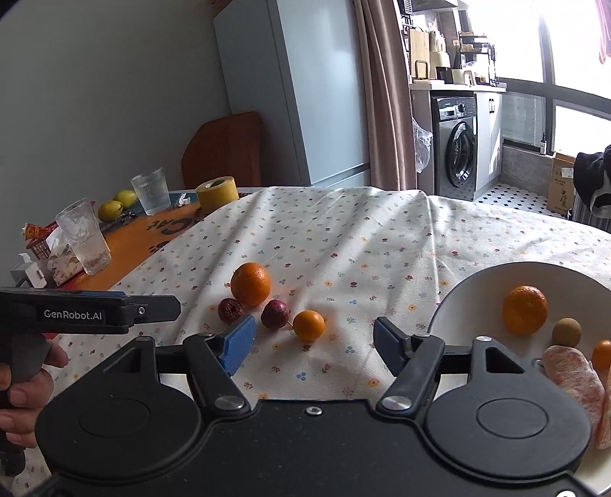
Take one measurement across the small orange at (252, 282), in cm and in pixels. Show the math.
Actual size ≈ 4.1 cm
Endpoints: (236, 299), (265, 270)
Size in pixels = √((265 - 236)² + (299 - 270)²) = 41 px
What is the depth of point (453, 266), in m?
0.277
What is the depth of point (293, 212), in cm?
45.5
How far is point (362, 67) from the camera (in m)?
0.964
